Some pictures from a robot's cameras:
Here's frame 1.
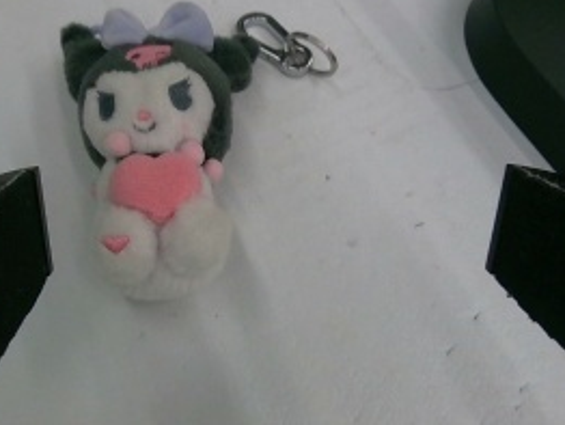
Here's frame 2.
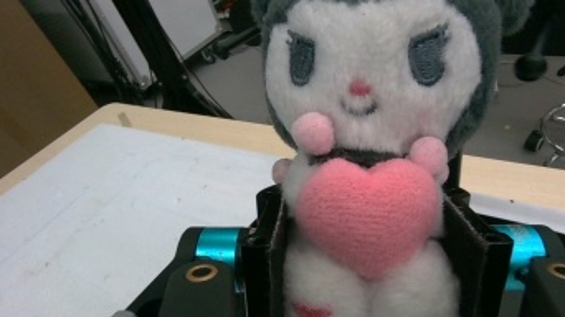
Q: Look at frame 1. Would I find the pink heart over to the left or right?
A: left
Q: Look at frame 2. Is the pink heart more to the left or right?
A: right
